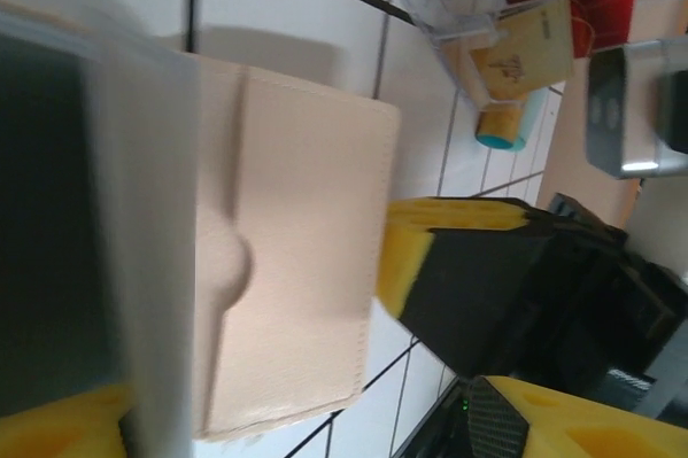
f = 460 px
- shift to point the fingers at the card holder at (298, 251): left 0.8 centimetres, up 0.9 centimetres
- forward TCP travel left to the card holder at (298, 251): 4.6 centimetres
